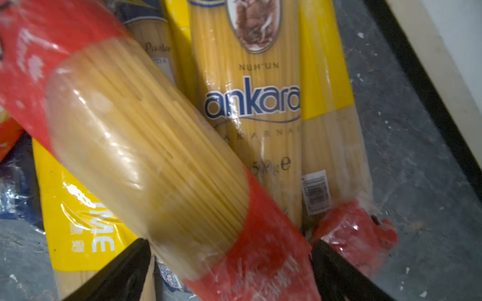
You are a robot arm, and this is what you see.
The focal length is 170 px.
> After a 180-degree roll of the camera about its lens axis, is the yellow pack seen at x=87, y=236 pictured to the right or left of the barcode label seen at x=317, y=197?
right
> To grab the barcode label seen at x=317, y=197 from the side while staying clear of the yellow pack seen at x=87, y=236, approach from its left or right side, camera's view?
right
